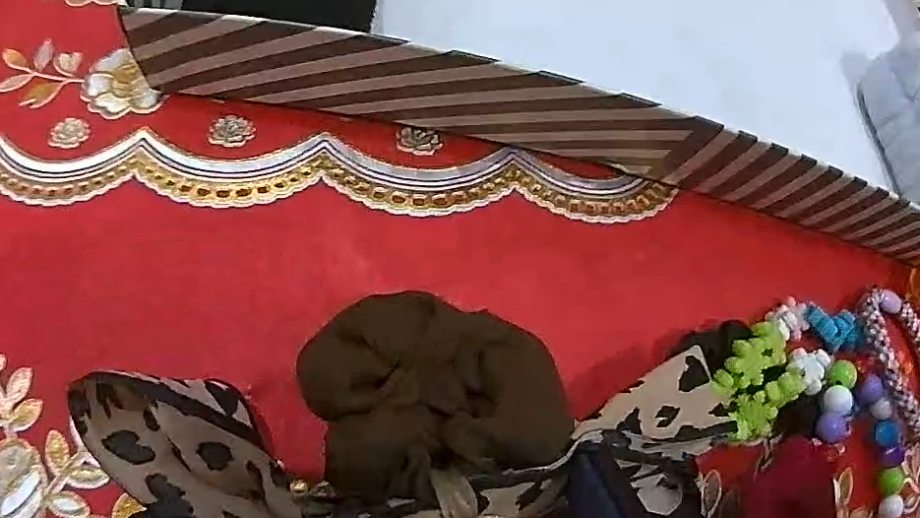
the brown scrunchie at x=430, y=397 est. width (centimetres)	4.6
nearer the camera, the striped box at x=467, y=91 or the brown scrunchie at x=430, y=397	brown scrunchie
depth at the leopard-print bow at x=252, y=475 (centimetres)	9.2
